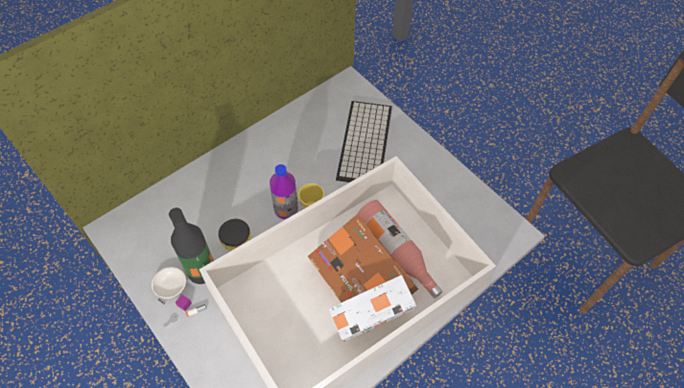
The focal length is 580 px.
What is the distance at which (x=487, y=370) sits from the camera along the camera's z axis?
83.83 inches

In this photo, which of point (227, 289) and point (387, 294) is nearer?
point (387, 294)

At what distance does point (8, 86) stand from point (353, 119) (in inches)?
37.05

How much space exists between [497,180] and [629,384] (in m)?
0.955

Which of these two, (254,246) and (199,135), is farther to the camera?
(199,135)

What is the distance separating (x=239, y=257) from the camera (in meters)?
1.455

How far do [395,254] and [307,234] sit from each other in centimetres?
25.6

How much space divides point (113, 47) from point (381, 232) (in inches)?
30.57

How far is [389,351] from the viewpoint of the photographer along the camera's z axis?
139.9cm

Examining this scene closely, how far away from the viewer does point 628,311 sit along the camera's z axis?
88.73 inches

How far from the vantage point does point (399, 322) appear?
4.785ft

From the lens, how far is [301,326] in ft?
4.761

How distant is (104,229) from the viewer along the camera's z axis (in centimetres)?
159.5

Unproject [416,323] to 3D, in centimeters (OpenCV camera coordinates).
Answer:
(17.4, 30.0, 135.1)

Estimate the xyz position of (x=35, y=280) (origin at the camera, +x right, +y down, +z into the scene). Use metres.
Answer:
(-1.210, 0.343, 2.300)

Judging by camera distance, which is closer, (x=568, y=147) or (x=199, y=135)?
(x=199, y=135)

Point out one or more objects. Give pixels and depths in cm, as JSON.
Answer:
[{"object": "cup", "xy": [310, 194], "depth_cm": 162.0}, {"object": "keyboard", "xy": [364, 140], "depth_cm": 174.4}, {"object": "bottle", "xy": [283, 193], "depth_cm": 150.1}]

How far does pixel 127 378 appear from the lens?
2.102 meters
